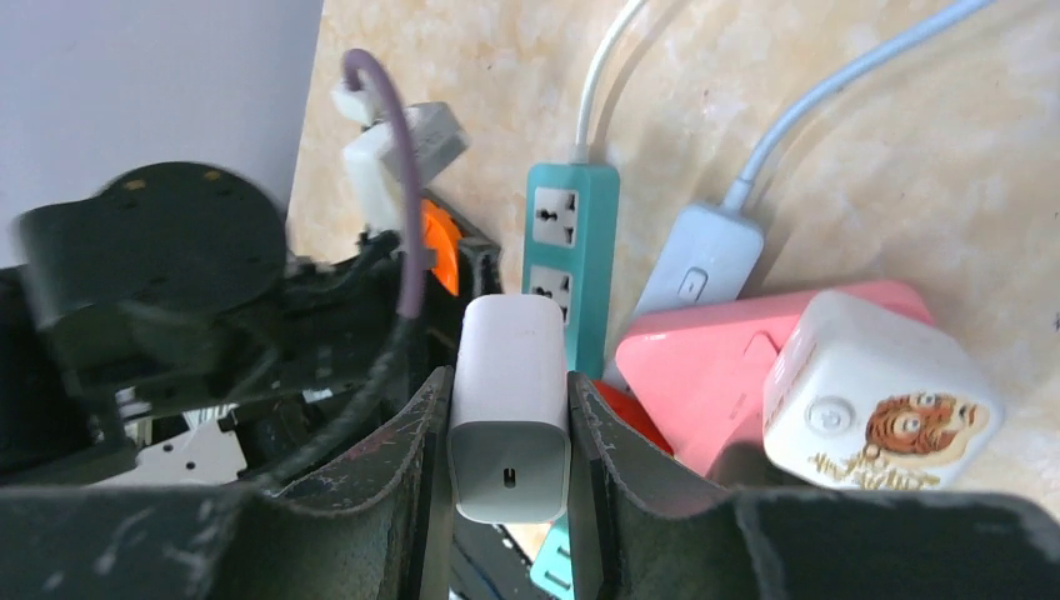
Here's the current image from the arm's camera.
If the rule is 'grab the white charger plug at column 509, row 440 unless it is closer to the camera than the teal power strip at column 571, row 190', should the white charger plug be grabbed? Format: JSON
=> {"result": "no"}
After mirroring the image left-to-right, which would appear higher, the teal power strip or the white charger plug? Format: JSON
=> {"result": "the teal power strip"}
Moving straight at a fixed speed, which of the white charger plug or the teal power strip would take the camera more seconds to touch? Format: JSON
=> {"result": "the teal power strip"}
